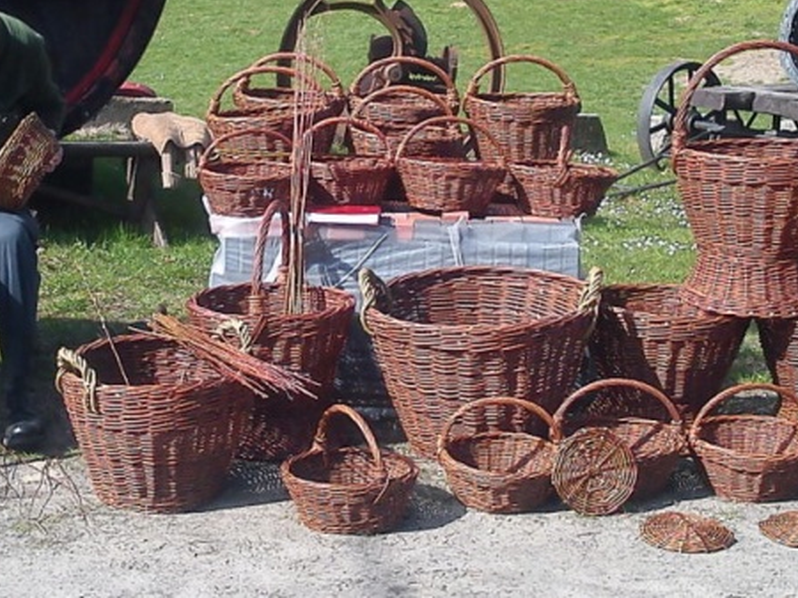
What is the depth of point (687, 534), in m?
4.535
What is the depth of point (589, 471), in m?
4.746
